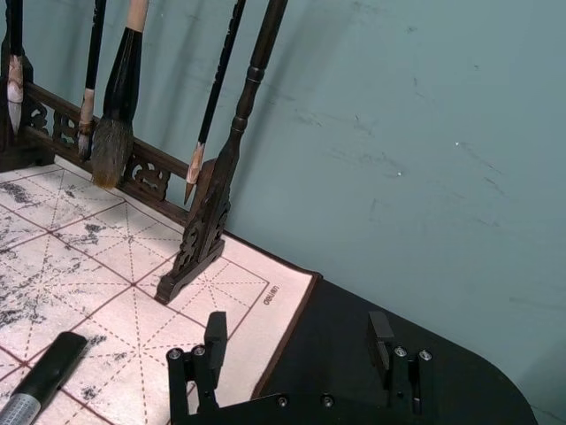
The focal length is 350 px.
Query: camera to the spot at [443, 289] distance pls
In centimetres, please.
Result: About 39 cm.
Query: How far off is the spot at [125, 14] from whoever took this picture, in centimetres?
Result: Roughly 39 cm.
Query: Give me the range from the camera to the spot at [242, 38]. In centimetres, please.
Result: It's 37 cm away.
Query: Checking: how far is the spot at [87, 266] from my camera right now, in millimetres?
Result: Its depth is about 306 mm.
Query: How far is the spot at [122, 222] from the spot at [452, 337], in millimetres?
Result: I get 399 mm.
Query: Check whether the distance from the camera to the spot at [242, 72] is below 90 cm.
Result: yes
